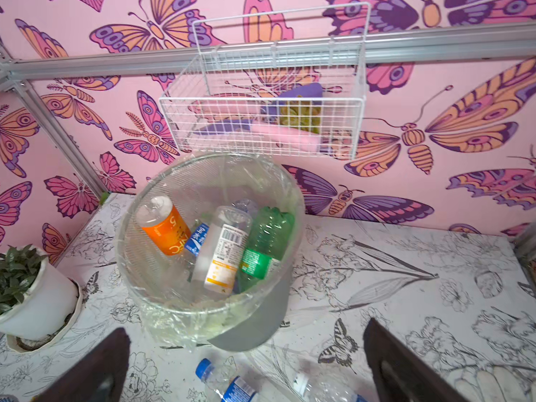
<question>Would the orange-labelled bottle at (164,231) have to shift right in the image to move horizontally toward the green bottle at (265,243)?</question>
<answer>Yes</answer>
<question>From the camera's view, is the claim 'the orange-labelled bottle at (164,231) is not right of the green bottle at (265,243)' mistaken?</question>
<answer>No</answer>
